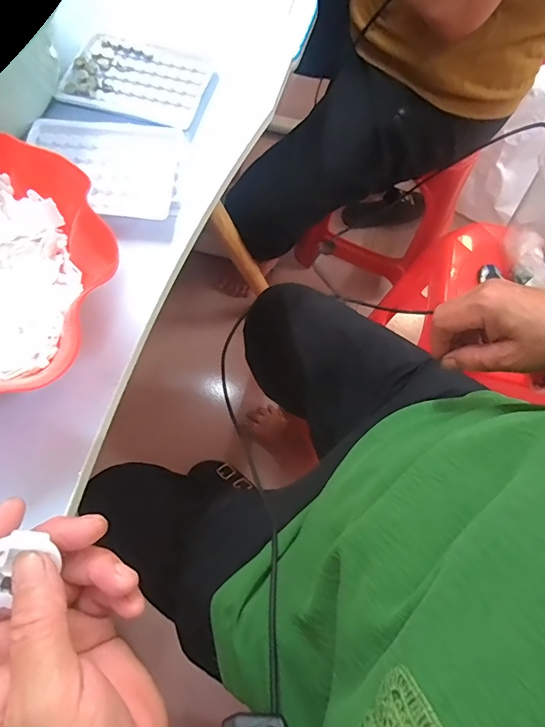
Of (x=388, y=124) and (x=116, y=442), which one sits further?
(x=116, y=442)

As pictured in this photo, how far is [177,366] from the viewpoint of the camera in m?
1.102

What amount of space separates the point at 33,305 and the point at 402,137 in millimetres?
596

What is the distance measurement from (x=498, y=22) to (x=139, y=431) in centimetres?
96.2

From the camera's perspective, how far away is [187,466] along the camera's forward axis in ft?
3.552

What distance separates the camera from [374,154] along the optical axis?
69.6cm

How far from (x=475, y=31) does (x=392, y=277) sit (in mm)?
560

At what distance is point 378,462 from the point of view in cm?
34.6

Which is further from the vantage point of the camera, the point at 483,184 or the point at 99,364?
the point at 483,184

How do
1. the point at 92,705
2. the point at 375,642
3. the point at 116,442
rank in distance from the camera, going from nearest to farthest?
the point at 92,705, the point at 375,642, the point at 116,442

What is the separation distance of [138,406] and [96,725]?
2.997ft

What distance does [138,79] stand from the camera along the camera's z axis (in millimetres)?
416

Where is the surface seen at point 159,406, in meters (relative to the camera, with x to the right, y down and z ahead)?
(-0.276, 0.104, 1.068)

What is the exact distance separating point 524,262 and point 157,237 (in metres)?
0.518

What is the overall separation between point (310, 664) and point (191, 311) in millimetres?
903

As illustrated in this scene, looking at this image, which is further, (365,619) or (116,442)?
(116,442)

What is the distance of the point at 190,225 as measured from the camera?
37.5 centimetres

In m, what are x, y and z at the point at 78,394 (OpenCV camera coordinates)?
(-0.137, 0.022, 0.310)

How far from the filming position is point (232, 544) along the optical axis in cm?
63.3

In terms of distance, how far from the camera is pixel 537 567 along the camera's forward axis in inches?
6.58

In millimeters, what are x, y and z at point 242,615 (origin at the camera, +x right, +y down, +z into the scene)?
(-24, 200, 349)

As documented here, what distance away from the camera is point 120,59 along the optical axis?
42.1cm

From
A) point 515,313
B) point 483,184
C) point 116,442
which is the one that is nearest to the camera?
point 515,313
